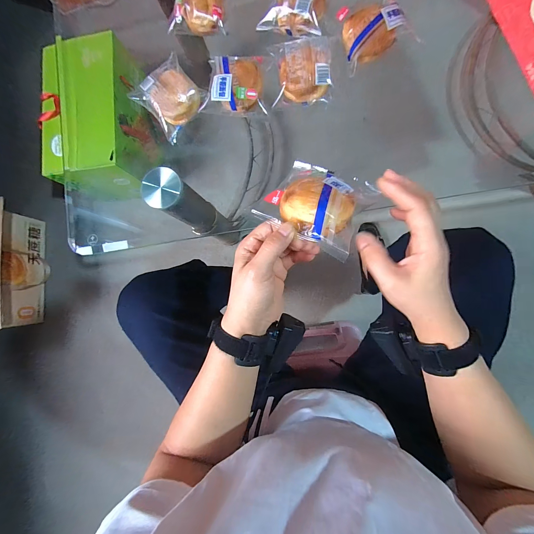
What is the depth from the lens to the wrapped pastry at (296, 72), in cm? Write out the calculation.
Opposite edges: (301, 38), (301, 105)
Physical span across the view ~ 10.6 cm
Span in pixels = 105 - 38 = 67 px
Focal length ~ 260 px
Depth = focal length * physical span / span in pixels = 260 * 10.6 / 67 = 41.1 cm
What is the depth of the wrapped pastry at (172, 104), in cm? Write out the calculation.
Opposite edges: (150, 73), (192, 119)
Physical span across the view ~ 10.7 cm
Span in pixels = sqrt((192 - 150)**2 + (119 - 73)**2) = 62 px
Depth = focal length * physical span / span in pixels = 260 * 10.7 / 62 = 44.9 cm
